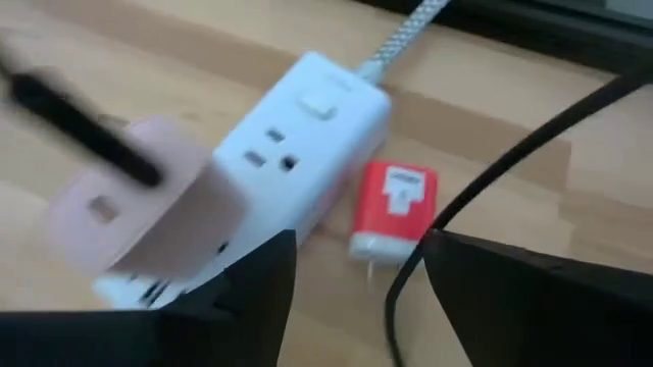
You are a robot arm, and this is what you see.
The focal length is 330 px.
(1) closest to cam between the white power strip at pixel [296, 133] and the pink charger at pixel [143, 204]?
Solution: the pink charger
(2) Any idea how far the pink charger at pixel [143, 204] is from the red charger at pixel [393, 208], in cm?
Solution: approx. 9.8 cm
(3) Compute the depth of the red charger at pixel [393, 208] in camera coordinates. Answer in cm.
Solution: approx. 14.5 cm
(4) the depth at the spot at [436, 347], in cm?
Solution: approx. 14.5 cm
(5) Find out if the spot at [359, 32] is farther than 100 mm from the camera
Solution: yes
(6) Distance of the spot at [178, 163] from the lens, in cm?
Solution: approx. 8.9 cm
